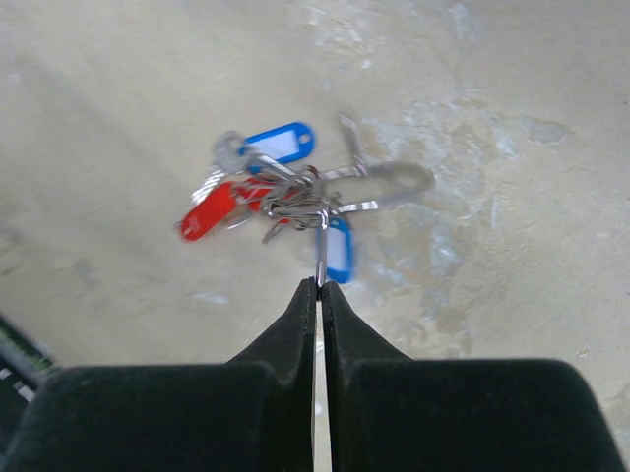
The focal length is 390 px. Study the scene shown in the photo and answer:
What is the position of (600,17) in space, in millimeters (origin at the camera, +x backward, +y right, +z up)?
(-208, 152, 122)

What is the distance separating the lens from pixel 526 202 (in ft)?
0.741

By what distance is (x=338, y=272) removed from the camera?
238 mm

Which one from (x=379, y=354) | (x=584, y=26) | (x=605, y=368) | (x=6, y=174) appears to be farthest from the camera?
(x=6, y=174)

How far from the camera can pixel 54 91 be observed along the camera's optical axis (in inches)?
9.79

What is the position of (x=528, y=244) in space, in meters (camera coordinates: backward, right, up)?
(-0.229, 0.123, -0.002)

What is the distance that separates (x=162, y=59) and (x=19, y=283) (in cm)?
18.8

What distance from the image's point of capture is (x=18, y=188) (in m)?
0.261

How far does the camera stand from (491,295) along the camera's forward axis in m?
0.236

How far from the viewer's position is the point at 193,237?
24.2cm

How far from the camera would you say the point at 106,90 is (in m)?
0.245

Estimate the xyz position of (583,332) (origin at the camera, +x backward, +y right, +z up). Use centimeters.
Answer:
(-23.2, 15.9, -5.6)

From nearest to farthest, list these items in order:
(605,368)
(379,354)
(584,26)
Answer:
(379,354) → (584,26) → (605,368)

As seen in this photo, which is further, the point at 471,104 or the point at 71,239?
the point at 71,239

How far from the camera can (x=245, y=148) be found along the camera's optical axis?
23.9 centimetres

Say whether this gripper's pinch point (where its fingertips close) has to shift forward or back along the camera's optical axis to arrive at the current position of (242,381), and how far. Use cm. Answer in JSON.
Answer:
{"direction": "back", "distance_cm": 11.5}

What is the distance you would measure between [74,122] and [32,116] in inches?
1.17

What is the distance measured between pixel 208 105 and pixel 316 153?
74 millimetres

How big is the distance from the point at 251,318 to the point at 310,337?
17.6 cm

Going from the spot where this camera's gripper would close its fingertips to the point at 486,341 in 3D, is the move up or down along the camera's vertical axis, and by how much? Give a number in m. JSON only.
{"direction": "down", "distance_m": 0.047}

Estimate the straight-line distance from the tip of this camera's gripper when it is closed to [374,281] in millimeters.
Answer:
100

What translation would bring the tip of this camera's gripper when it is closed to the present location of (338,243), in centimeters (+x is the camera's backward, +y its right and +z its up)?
(-8.6, 1.1, 1.4)

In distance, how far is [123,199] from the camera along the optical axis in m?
0.254

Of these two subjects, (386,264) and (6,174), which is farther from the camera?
(6,174)

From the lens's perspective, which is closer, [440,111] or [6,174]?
[440,111]

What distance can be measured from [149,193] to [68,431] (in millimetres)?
244
